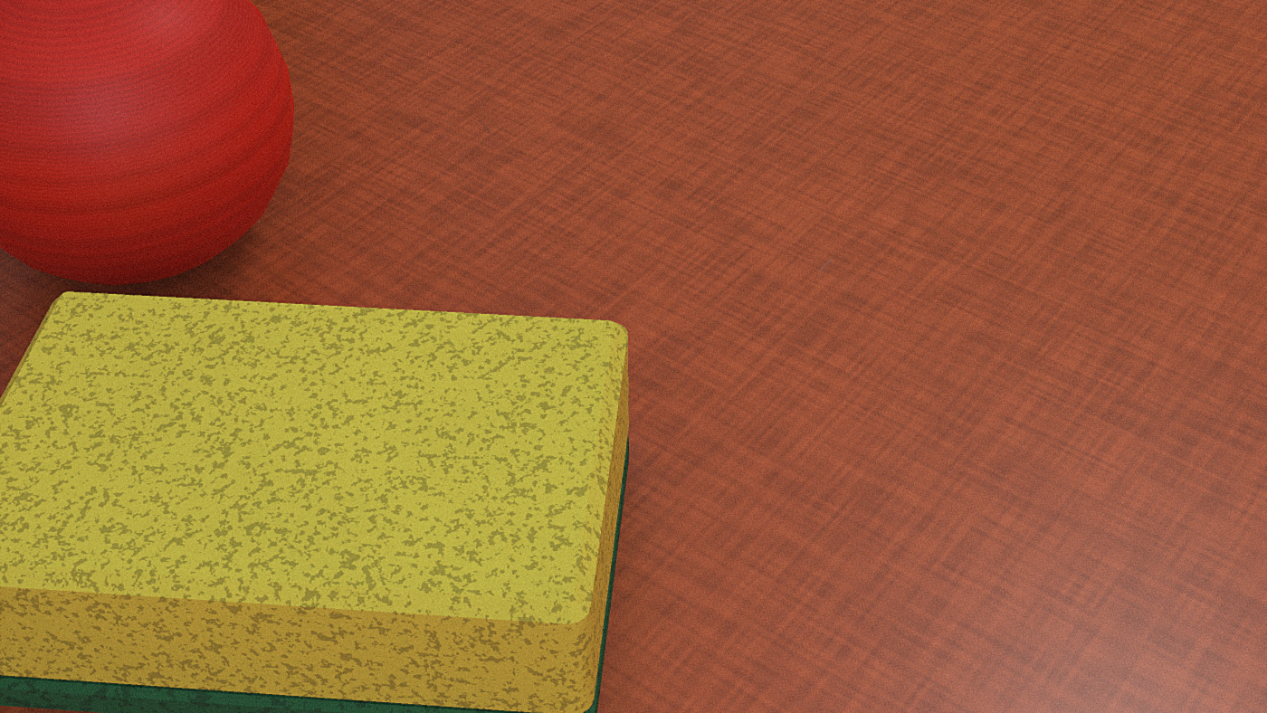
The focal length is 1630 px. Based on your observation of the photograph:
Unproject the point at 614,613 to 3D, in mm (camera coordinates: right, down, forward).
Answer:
(-3, 37, 233)

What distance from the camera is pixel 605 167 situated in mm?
314

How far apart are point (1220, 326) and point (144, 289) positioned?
18.7 cm

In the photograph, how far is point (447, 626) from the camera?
201 mm

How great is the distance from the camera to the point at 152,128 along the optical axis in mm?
254

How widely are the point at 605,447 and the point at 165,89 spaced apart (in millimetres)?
95

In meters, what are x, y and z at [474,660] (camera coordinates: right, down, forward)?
(-0.020, 0.038, 0.205)

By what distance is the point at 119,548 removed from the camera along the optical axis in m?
0.205

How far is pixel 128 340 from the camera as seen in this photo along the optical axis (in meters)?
0.234

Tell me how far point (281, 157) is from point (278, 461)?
0.080 m

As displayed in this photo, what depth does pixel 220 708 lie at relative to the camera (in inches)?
8.54

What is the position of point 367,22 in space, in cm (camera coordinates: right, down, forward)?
(-5.8, -7.3, 35.5)

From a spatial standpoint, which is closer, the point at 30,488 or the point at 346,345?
the point at 30,488

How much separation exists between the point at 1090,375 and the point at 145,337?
0.151 meters

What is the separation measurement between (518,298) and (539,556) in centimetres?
8.9

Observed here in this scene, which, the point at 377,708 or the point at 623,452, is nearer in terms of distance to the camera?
the point at 377,708

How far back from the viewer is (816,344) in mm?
276

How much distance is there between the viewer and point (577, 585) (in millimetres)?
200

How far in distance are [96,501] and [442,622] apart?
0.049 m

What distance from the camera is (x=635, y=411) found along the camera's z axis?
0.867 feet
